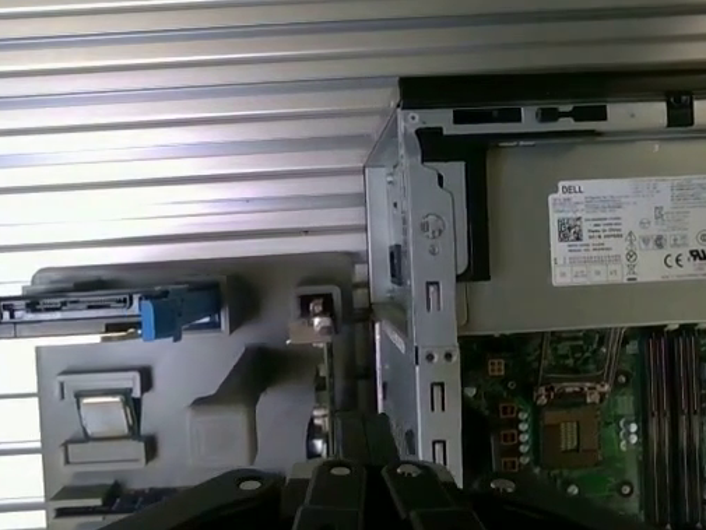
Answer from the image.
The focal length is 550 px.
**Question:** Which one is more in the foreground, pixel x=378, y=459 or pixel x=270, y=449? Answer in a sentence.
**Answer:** Of the two, pixel x=378, y=459 and pixel x=270, y=449, the one nearest the camera is pixel x=378, y=459.

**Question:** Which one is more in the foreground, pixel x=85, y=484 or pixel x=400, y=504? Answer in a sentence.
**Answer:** Of the two, pixel x=85, y=484 and pixel x=400, y=504, the one nearest the camera is pixel x=400, y=504.

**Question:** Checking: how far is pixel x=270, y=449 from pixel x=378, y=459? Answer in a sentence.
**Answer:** A straight line from pixel x=270, y=449 to pixel x=378, y=459 would be 263 millimetres long.

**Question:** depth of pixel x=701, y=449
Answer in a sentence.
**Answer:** The distance from the camera to pixel x=701, y=449 is 381 millimetres.

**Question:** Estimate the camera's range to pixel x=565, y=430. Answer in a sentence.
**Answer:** From the lens, pixel x=565, y=430 is about 376 millimetres away.

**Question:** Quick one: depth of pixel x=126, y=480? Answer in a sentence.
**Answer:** From the viewpoint of this photo, pixel x=126, y=480 is 366 millimetres away.

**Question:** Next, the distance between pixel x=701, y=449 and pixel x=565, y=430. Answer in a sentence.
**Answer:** The estimated distance from pixel x=565, y=430 to pixel x=701, y=449 is 93 millimetres.

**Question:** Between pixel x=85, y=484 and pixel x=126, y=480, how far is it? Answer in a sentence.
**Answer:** Pixel x=85, y=484 lies at a distance from pixel x=126, y=480 of about 27 millimetres.

